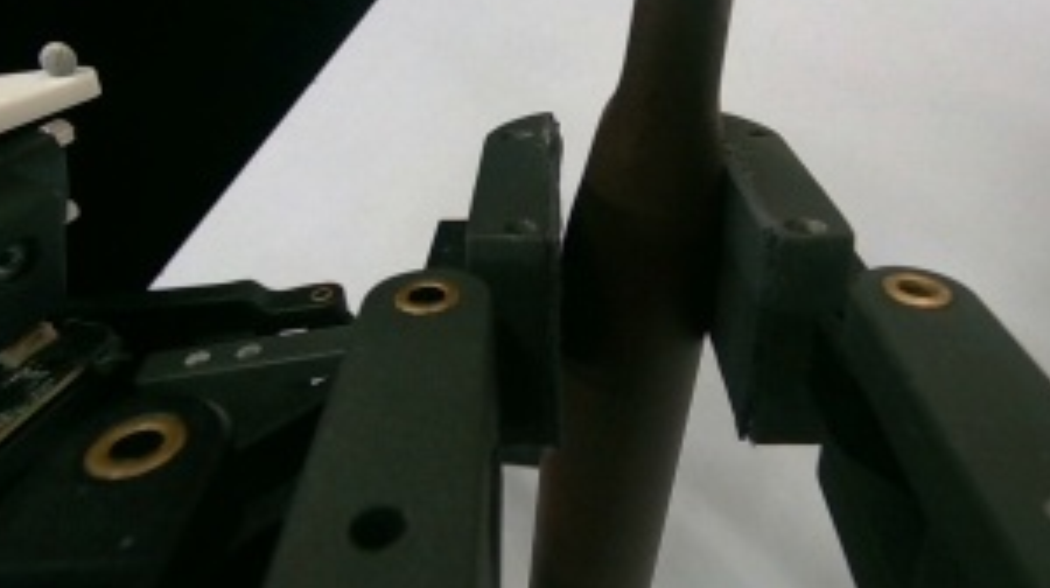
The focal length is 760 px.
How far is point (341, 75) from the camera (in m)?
0.389
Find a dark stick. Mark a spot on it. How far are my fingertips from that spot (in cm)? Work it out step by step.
Where the fingertips would meet: pixel (633, 239), depth: about 11.2 cm
Dark stick: pixel (642, 222), depth: about 8.8 cm
Ahead = object depth - fingertip depth = 8.8 - 11.2 = -2.4 cm
Right of the fingertips: about -0.1 cm
Down from the fingertips: about -0.3 cm
Total distance = sqrt(ahead^2 + right^2 + down^2) = sqrt((-2.4)^2 + (-0.1)^2 + (-0.3)^2) = 2.4 cm
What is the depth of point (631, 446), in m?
0.089
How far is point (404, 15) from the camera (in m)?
0.386
